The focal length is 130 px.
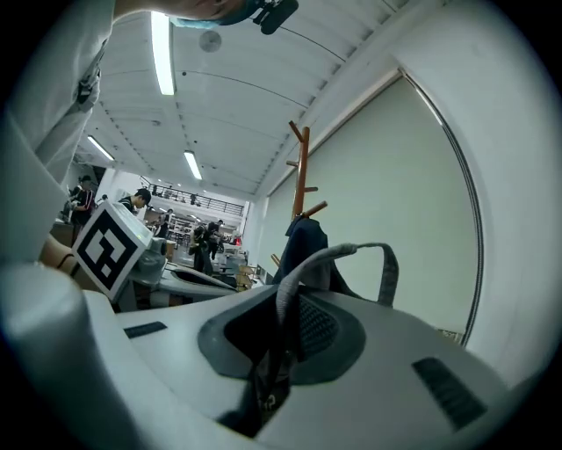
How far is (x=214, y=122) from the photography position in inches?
65.90

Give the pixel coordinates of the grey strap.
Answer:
[347, 249]

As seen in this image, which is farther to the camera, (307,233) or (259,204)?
(259,204)

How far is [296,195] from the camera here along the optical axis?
0.44m

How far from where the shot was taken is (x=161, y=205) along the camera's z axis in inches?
150.08

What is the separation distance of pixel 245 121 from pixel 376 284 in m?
2.38

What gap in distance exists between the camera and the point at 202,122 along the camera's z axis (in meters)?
1.66

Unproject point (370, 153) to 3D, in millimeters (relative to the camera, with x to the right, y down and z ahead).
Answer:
(653, -516, 836)

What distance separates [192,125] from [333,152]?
2284 mm

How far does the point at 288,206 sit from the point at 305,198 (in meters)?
0.48

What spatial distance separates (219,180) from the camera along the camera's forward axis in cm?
366.9

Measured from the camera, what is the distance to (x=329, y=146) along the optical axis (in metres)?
1.35

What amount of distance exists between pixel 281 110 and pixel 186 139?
1.97 metres

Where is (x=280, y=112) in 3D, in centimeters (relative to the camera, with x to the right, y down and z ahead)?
(-4.0, -143.7, 146.9)

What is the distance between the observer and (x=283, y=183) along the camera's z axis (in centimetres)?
259.7

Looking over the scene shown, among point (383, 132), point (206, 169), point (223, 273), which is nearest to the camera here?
point (383, 132)

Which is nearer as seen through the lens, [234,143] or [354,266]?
[354,266]

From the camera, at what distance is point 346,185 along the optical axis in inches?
40.74
